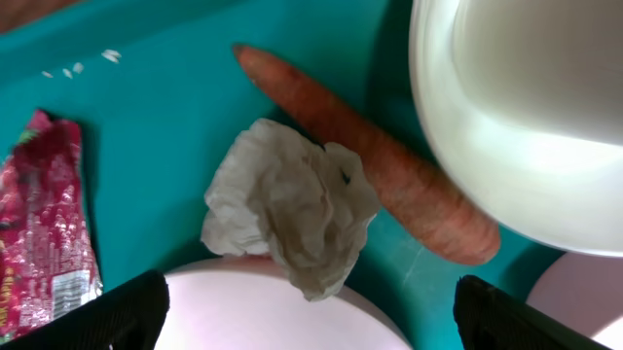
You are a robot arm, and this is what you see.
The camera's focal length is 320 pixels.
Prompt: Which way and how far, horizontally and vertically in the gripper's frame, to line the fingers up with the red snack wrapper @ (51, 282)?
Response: 14.4 centimeters to the left, 5.7 centimeters down

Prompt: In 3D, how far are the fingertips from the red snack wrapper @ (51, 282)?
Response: 16.5 centimeters

